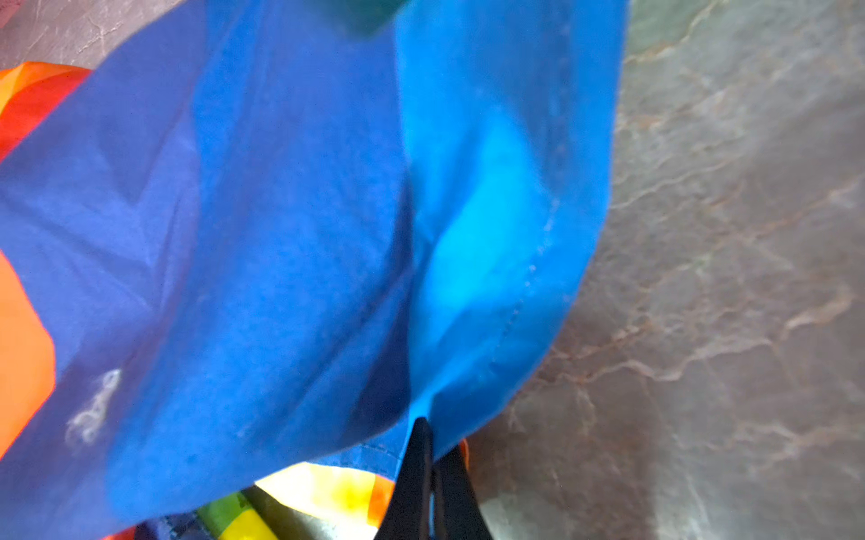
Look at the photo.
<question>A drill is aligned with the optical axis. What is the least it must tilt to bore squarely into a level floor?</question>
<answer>22 degrees.</answer>
